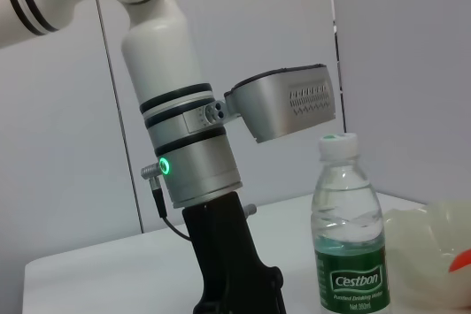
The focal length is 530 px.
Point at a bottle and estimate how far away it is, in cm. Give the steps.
Pixel: (348, 233)
Edge pixels: (313, 242), (383, 235)
Span in pixels = √((383 − 313)² + (242 − 235)²) = 70 px
Actual span ≈ 5.7 cm
Depth = focal length × actual span ÷ span in pixels = 530 × 5.7 ÷ 70 = 43.2 cm
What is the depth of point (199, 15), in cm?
87.6
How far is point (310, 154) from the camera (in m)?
0.983
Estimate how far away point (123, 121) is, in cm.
87.6
